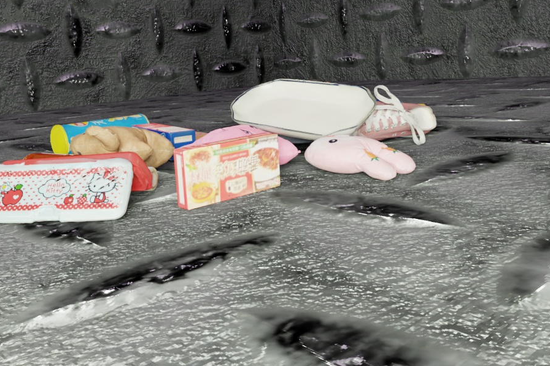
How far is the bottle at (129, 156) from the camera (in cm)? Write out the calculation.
Edges: (30, 153), (155, 189)
Real size across the line of sight ≈ 18.8 cm
Apparent size = sqrt((155 - 30)^2 + (189 - 153)^2) = 130 px
Focal length ≈ 560 px
Distance from the camera = focal length * real size / apparent size = 560 * 18.8 / 130 = 81.0 cm
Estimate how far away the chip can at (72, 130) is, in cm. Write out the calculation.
Edges: (49, 135), (149, 122)
Real size across the line of sight ≈ 22.0 cm
Apparent size = sqrt((149 - 49)^2 + (135 - 122)^2) = 101 px
Distance from the camera = focal length * real size / apparent size = 560 * 22.0 / 101 = 122.0 cm
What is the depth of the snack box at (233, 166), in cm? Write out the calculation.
Edges: (175, 181), (279, 163)
Real size across the line of sight ≈ 13.7 cm
Apparent size = sqrt((279 - 175)^2 + (181 - 163)^2) = 106 px
Distance from the camera = focal length * real size / apparent size = 560 * 13.7 / 106 = 72.4 cm
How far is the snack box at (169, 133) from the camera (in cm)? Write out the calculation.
Edges: (132, 125), (195, 136)
Real size across the line of sight ≈ 12.8 cm
Apparent size = sqrt((195 - 132)^2 + (136 - 125)^2) = 64 px
Distance from the camera = focal length * real size / apparent size = 560 * 12.8 / 64 = 112.0 cm
